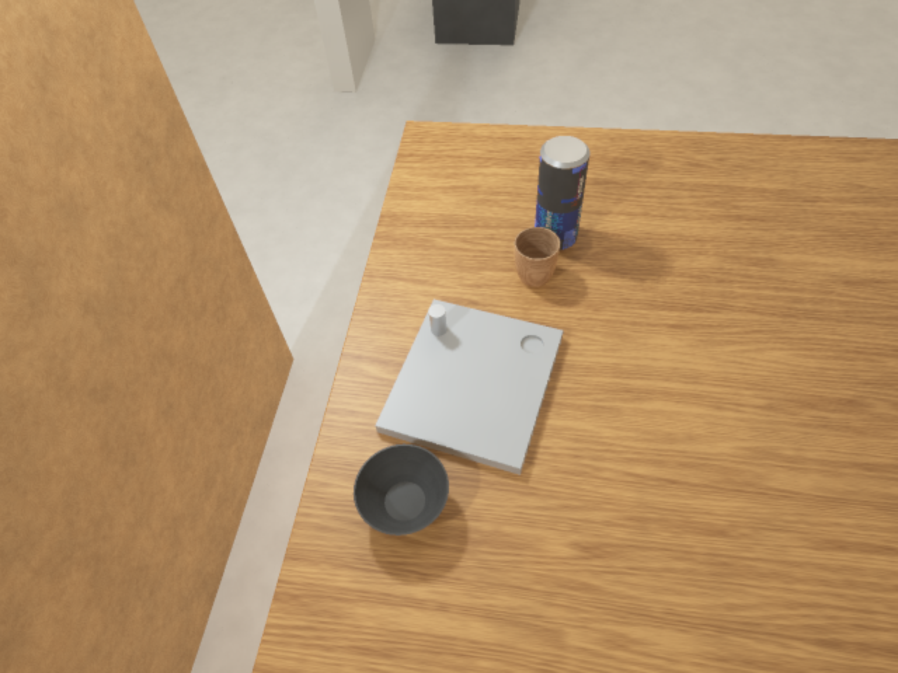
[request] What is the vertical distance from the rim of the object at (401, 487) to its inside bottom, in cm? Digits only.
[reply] 3.1
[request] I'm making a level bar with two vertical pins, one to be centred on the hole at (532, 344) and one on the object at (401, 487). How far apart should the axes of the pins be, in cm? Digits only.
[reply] 21.4
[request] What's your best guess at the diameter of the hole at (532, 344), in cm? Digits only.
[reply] 2.5
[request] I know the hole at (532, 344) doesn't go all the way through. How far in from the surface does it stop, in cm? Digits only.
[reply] 0.5
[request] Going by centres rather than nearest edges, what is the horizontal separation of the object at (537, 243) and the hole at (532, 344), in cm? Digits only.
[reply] 11.1
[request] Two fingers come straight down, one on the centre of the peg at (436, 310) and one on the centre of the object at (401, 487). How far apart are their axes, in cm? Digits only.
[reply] 19.5
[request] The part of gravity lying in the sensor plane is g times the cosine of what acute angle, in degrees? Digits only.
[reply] 54
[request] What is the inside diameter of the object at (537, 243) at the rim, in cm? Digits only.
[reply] 4.8
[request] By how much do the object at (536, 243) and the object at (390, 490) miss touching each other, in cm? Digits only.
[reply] 24.5
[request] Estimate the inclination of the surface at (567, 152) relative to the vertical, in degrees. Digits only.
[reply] 90
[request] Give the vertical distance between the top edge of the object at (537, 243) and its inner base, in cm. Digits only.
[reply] 5.0
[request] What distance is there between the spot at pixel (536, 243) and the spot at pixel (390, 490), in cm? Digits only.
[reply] 33.3
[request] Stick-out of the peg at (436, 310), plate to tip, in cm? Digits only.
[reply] 3.4
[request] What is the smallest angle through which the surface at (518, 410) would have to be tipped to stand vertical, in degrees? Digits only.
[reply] 90
